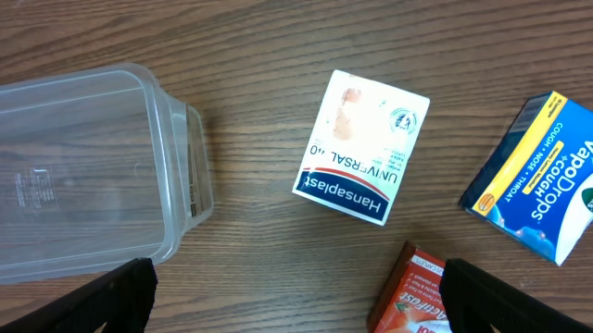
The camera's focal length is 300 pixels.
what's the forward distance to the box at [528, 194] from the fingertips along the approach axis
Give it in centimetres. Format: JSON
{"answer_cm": 13.2}
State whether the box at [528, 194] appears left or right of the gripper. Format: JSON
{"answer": "right"}
